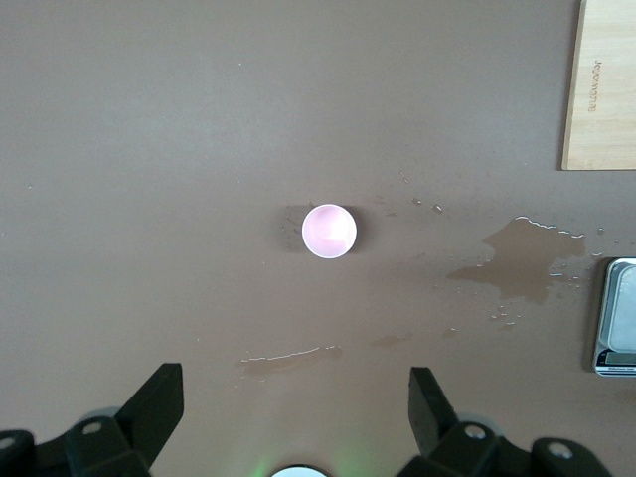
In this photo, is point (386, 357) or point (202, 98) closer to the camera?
point (202, 98)

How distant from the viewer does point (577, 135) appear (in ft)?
1.883

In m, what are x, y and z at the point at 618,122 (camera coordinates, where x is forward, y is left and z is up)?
(0.566, -0.441, 0.178)

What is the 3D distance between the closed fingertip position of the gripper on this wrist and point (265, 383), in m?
0.561

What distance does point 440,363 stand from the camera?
66.7 cm

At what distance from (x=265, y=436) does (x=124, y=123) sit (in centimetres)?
59.3

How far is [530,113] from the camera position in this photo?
0.578m

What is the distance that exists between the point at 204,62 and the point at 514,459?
24.53 inches

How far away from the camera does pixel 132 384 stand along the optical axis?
0.695m

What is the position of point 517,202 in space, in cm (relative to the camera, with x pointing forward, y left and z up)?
(60.6, -31.0, 6.4)

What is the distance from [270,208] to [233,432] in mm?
425

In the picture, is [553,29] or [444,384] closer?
[553,29]

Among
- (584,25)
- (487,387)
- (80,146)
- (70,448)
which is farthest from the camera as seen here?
(487,387)

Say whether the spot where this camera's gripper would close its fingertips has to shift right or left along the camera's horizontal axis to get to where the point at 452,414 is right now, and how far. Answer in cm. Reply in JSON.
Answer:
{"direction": "right", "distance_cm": 5.0}

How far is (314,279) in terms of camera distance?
0.644 meters

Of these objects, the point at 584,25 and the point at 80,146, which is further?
the point at 80,146

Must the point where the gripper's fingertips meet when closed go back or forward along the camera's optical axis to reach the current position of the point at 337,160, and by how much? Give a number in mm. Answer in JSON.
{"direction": "forward", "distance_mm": 438}

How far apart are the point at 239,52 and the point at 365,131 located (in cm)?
22.2

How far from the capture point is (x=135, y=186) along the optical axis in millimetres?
620

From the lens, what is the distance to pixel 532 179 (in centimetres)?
59.7

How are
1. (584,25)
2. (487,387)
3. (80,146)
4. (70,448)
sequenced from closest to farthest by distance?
1. (70,448)
2. (584,25)
3. (80,146)
4. (487,387)

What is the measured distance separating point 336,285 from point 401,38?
39.3cm

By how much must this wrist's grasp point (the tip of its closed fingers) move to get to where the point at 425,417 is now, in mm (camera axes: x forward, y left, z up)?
(-38, -45, 5)

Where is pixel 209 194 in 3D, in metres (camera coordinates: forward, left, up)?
(0.620, 0.180, 0.078)

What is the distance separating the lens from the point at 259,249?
0.636 meters

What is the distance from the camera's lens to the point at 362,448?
2.318 feet

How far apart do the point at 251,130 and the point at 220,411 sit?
500 millimetres
